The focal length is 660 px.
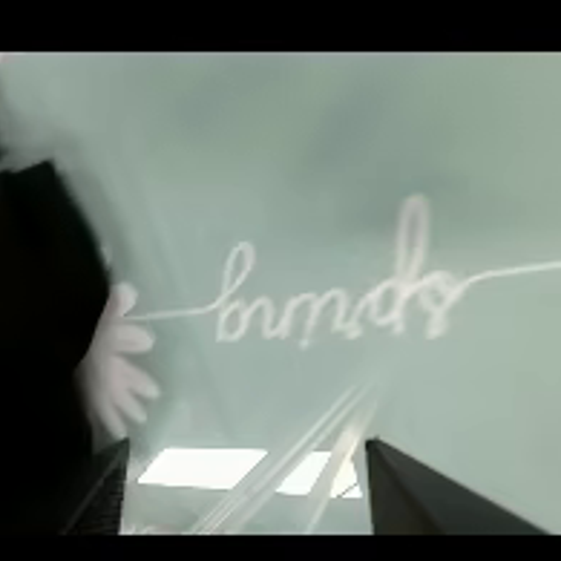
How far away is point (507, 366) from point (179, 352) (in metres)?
0.14

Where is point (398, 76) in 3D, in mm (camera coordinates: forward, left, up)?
(201, -34, 60)

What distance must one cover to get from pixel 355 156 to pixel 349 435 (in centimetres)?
10.6

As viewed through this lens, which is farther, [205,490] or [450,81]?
[205,490]

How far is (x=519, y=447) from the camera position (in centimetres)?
22.0

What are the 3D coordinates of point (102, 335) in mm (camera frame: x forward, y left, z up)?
(304, 84, -26)

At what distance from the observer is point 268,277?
0.25m

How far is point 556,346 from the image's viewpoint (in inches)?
8.03

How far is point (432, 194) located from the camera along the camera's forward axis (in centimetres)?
20.7

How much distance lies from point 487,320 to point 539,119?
61 mm

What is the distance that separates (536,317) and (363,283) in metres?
0.06

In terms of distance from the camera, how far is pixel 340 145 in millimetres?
215

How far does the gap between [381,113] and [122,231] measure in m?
0.12

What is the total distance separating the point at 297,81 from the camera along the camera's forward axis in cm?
21.5

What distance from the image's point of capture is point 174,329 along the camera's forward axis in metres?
0.28

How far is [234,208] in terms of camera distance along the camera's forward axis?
0.799ft

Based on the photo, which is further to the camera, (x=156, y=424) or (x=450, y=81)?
(x=156, y=424)

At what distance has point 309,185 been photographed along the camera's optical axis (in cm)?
22.6

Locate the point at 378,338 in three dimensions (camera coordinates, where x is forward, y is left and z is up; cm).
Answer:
(23.3, -3.4, -2.0)

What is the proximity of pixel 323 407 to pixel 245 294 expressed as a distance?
0.174 feet
